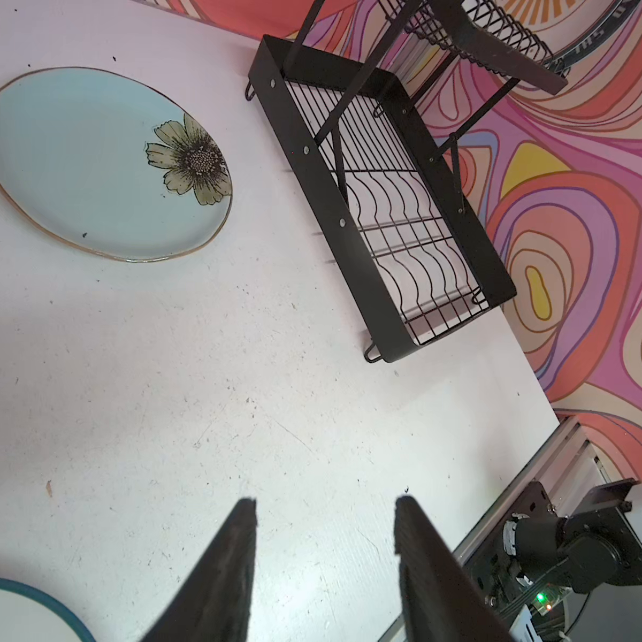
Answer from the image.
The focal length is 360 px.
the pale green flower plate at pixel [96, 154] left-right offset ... Left 0.214m.
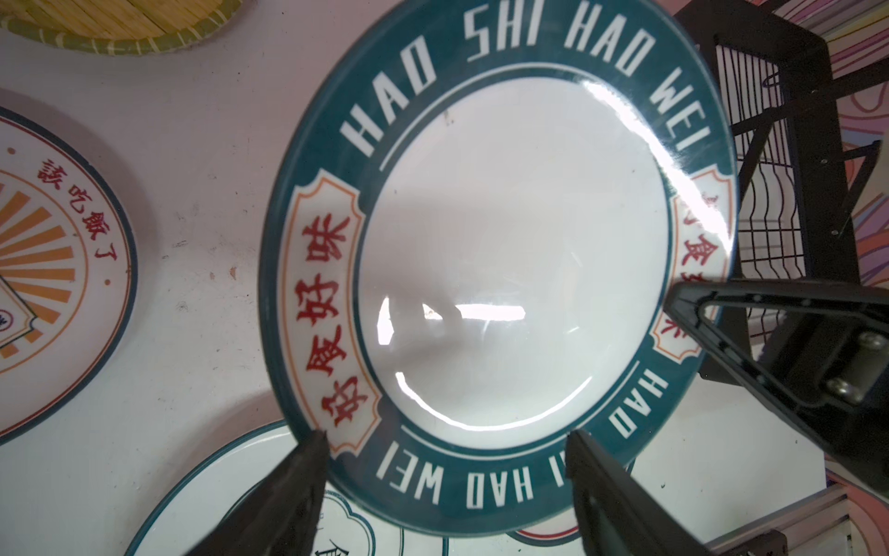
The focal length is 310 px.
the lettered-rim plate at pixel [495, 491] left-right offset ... Right 0.021m.
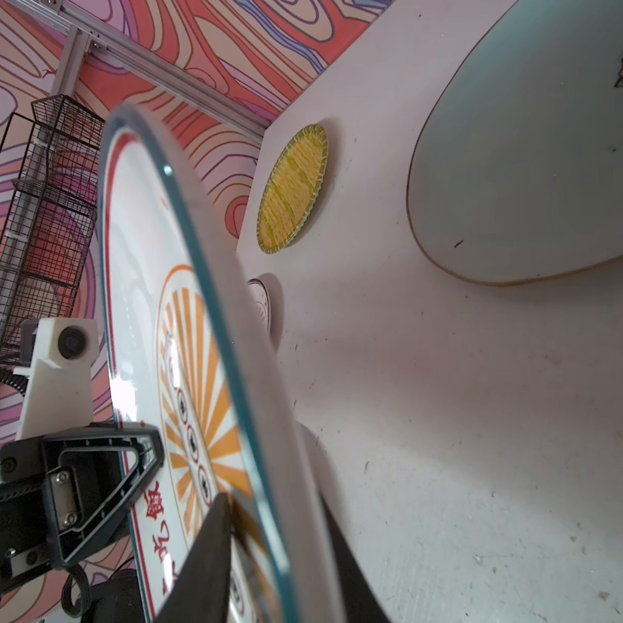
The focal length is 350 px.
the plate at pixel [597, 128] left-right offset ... Right 0.186m.
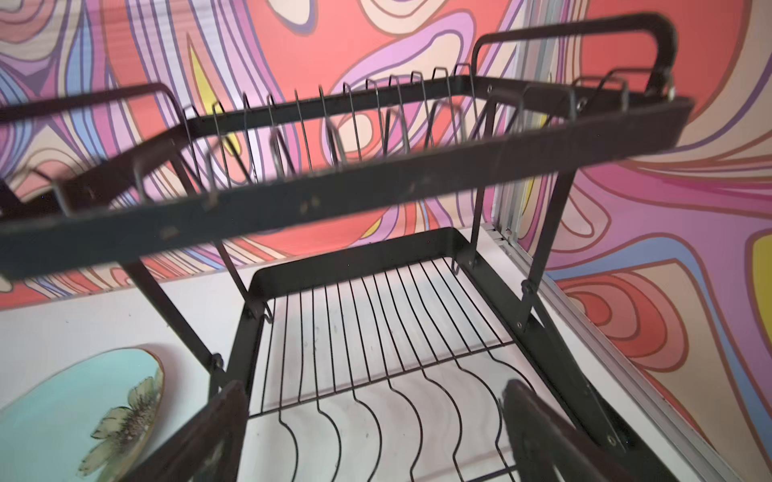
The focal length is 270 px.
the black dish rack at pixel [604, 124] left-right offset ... Right 0.082m.
